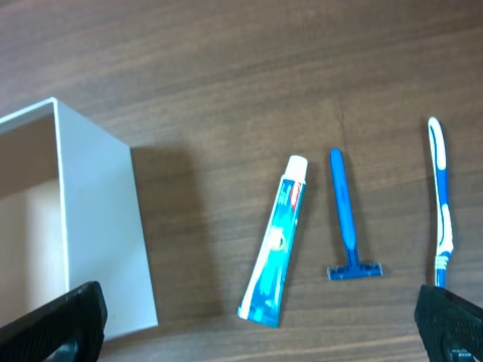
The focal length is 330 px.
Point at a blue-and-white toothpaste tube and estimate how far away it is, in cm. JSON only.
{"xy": [259, 310], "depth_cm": 26.8}
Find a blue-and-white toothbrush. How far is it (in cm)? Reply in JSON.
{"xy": [436, 137], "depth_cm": 28.0}
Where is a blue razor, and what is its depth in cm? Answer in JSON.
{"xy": [368, 269], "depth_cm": 25.8}
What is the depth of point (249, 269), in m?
0.288
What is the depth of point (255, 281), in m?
0.272
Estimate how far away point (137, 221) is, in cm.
32.0
